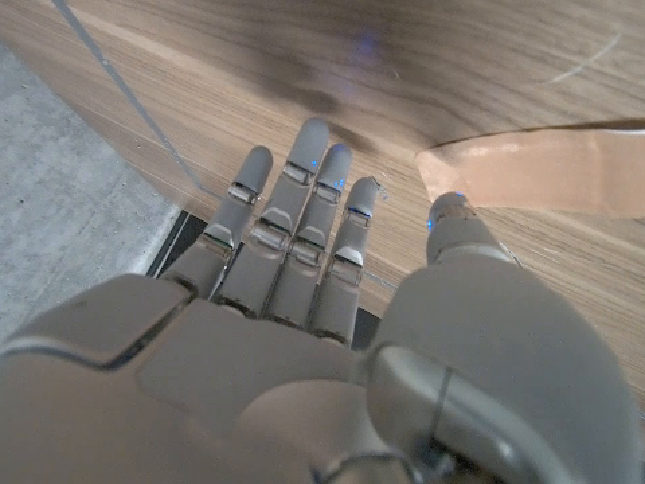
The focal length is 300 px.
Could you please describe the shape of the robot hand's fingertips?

Rounded, like blunt domes

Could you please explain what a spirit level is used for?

A spirit level is used to check whether a surface is horizontal or vertical.

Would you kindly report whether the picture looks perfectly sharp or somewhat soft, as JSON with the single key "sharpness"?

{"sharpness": "somewhat soft"}

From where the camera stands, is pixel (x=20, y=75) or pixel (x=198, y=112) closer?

Pixel (x=198, y=112).

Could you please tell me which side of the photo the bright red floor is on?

The left, but it's grey, not red

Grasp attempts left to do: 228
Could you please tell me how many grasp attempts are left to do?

There are 228 grasp attempts left to do.

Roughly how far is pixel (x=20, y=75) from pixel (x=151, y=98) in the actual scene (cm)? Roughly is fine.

26 cm.

